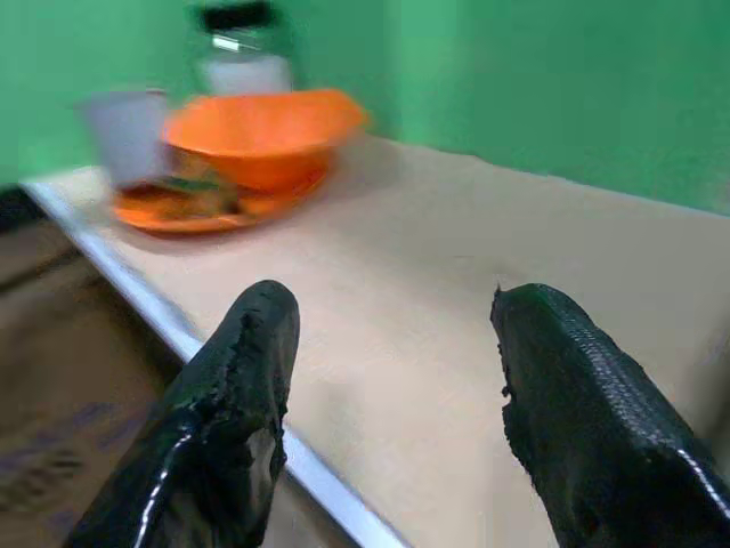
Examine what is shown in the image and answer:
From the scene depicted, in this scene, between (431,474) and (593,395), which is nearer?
(593,395)

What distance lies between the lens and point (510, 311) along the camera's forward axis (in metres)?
0.092

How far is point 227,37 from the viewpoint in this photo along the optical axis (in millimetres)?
554

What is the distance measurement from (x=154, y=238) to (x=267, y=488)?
0.374 m

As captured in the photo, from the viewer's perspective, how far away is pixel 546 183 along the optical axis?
0.397m

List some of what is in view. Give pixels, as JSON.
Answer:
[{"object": "tabletop", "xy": [456, 297]}]

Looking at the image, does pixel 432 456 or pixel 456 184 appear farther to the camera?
pixel 456 184

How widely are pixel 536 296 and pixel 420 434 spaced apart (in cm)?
13.1

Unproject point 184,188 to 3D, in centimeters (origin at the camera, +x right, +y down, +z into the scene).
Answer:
(-18.0, -8.0, 45.9)

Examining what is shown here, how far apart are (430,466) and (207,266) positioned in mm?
236

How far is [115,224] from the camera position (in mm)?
437

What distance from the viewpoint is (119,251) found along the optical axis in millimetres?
390

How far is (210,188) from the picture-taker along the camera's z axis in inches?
17.92

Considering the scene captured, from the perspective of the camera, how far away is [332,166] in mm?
489

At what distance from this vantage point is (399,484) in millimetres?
180

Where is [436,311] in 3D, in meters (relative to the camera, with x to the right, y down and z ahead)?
(0.042, 0.025, 0.271)

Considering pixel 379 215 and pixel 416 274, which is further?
pixel 379 215

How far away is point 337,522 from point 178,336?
0.163 meters
